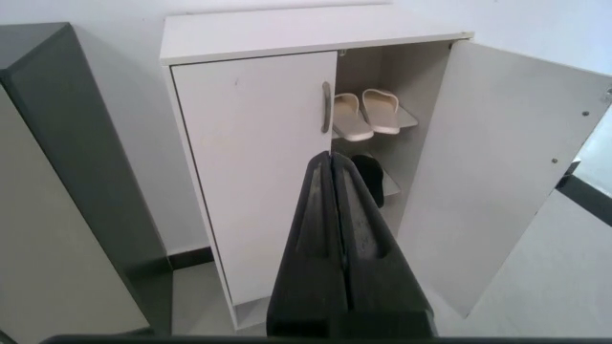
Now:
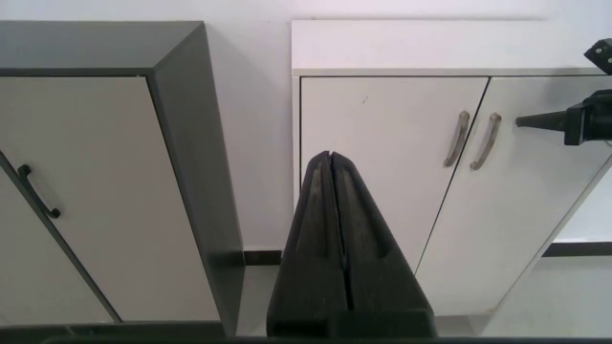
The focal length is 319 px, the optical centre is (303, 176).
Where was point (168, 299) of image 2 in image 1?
[86, 316]
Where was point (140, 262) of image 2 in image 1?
[42, 281]
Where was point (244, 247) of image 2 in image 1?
[168, 252]
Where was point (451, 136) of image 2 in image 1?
[321, 105]
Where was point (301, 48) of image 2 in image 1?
[171, 40]
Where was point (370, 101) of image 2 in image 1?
[240, 82]
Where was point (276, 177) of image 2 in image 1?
[186, 174]
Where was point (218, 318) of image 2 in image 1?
[147, 324]
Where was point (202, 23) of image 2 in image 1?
[68, 24]
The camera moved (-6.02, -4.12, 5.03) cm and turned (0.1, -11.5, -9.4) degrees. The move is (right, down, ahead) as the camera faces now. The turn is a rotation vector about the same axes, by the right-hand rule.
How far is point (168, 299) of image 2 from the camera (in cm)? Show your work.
Match in image 1: (86, 316)
Lens distortion: small
Without the rotation = (86, 316) rotated by (-0.1, 11.5, 9.4) degrees = (152, 273)
Parallax in y = 273 − 299 = -26 px
Pixels from centre = 273 − 176 = 97 px
Depth = (focal length × move down − pixels from centre × move ahead) / parallax = (319 × (-4.12) − 97 × 5.03) / (-26) = (-1314.28 − 487.91) / (-26) = -1802.19 / (-26) = 69.3 cm
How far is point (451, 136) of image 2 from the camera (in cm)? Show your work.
Match in image 1: (321, 105)
Lens distortion: small
Without the rotation = (321, 105) rotated by (-0.1, 11.5, 9.4) degrees = (398, 112)
Parallax in x = 398 − 451 = -53 px
Pixels from centre = 398 − 303 = 95 px
Depth = (focal length × move right − pixels from centre × move ahead) / parallax = (319 × (-6.02) − 95 × 5.03) / (-53) = (-1920.38 − 477.85) / (-53) = -2398.23 / (-53) = 45.2 cm
